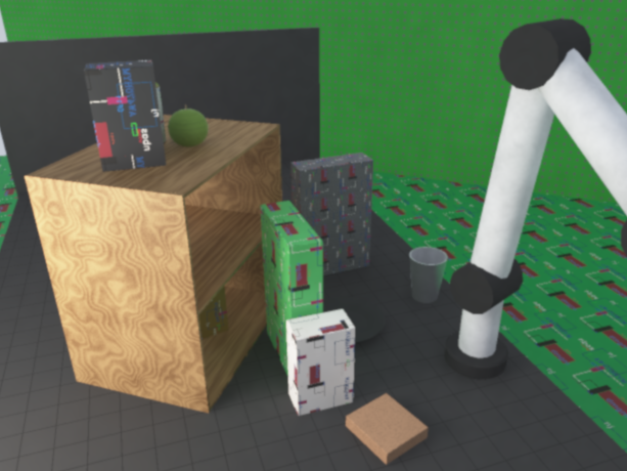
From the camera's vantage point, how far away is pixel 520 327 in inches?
105.61

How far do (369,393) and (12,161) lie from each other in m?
1.515

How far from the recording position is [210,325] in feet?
3.918

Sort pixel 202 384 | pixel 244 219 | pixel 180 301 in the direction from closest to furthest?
pixel 180 301, pixel 202 384, pixel 244 219

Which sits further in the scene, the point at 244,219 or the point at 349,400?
the point at 244,219

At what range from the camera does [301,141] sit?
221.4 centimetres

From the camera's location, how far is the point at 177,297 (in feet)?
3.003

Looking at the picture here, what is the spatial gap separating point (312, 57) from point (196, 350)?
4.691ft

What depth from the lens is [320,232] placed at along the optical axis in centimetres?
138.0

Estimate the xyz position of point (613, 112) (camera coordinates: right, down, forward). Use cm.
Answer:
(39.8, -16.4, 74.4)

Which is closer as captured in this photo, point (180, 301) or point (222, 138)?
point (180, 301)

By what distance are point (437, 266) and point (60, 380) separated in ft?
2.678

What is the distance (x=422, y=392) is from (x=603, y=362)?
5.796 ft

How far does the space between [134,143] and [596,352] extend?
2.327 m

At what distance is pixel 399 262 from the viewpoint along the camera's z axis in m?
1.496

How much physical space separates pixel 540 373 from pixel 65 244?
91.0 centimetres

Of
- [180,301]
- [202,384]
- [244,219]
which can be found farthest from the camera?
[244,219]

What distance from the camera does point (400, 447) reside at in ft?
3.007

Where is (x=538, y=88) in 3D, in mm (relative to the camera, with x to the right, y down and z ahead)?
(333, -217, 829)

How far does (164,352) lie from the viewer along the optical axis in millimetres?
982

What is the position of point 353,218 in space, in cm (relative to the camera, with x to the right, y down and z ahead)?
(9.9, -4.2, 139.9)

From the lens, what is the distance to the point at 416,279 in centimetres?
129.9
